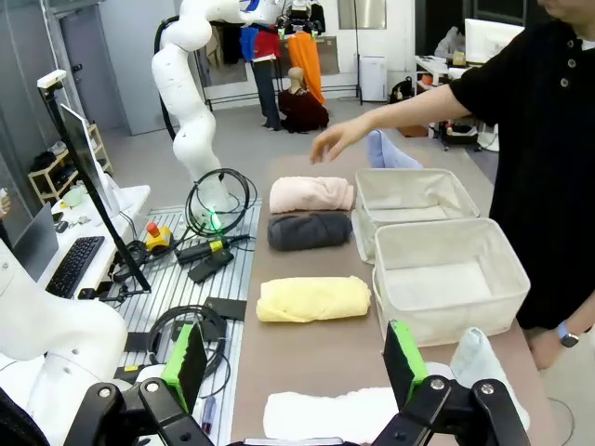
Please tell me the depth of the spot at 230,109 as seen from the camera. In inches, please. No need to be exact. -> 148 in.
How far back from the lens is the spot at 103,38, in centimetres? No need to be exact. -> 308 cm.
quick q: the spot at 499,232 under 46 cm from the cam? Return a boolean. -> False
